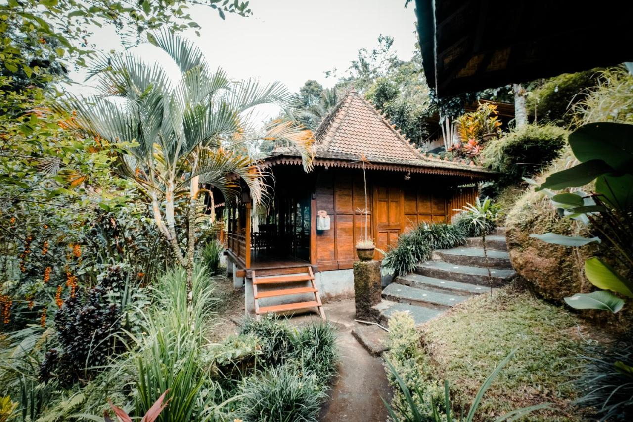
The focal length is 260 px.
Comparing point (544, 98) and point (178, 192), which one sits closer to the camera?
point (178, 192)

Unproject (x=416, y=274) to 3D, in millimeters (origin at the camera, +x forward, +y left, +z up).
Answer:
(6145, -2398, -1535)

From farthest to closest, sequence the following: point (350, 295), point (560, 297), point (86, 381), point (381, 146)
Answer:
point (381, 146) → point (350, 295) → point (560, 297) → point (86, 381)

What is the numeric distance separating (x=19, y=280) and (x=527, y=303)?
7769 millimetres

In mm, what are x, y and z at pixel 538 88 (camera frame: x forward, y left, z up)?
(9398, -8163, 4514)

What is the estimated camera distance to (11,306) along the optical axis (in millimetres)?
4000

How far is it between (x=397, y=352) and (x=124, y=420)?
2715 mm

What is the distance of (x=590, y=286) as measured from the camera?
9.61ft

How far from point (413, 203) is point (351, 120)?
3.38 metres

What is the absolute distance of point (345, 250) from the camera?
22.9 feet

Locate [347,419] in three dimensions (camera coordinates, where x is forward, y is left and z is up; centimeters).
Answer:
(277, -33, -225)

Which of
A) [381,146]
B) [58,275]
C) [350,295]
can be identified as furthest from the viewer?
[381,146]

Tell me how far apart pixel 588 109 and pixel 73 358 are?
7.77 m

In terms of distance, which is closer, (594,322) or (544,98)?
(594,322)

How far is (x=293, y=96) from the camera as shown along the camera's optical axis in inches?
166

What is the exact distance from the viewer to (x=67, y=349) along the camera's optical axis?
8.34ft

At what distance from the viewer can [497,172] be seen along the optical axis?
8.36 metres

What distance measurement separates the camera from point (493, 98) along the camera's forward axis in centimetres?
1037

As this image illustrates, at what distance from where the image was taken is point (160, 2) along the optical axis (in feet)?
6.79

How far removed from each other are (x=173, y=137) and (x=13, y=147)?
177 cm

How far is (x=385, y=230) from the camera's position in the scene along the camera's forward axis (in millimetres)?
7453

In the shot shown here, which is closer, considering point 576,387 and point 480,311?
point 576,387

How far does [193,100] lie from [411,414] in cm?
438
